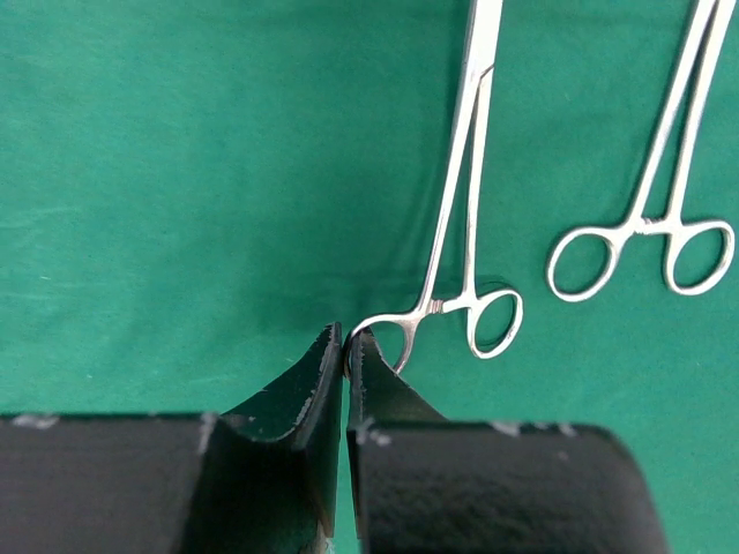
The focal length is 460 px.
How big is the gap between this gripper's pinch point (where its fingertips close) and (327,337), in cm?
2.3

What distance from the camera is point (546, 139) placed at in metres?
0.136

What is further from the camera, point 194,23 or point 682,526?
point 682,526

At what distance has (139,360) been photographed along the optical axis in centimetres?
16.3

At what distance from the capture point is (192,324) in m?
0.157

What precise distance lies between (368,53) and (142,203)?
0.079m

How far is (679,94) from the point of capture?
0.432 feet

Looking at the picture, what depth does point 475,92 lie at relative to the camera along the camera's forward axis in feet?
0.414

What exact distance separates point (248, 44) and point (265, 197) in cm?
4.2

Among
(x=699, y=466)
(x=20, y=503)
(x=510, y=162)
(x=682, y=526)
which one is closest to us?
(x=20, y=503)

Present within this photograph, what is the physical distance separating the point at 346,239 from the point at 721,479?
0.225m

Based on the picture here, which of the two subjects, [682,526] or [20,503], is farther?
[682,526]

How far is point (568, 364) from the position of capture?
0.179 meters

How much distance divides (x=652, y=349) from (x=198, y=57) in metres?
0.190

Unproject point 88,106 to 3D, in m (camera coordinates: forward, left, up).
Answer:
(0.122, 0.076, 0.048)

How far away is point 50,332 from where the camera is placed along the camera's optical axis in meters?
0.155

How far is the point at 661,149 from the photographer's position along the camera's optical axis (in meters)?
0.138

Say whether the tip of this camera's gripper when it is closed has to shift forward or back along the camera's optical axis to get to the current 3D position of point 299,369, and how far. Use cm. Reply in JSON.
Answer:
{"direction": "back", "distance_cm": 4.7}

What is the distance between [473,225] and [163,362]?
0.120 m

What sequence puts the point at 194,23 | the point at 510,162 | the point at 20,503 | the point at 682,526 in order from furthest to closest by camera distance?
the point at 682,526
the point at 510,162
the point at 194,23
the point at 20,503

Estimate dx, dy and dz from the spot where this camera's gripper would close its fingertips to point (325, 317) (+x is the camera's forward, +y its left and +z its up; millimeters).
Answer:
(10, 10, 5)

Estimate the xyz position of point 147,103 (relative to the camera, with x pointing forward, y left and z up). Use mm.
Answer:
(123, 60, 49)

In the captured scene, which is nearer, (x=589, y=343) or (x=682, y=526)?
(x=589, y=343)

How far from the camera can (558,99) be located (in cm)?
13.1

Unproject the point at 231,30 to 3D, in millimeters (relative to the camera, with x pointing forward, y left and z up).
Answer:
(116, 35, 65)

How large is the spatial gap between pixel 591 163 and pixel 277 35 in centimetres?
10.0

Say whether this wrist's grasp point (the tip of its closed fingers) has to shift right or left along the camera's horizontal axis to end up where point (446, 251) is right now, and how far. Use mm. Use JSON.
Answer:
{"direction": "right", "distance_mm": 31}
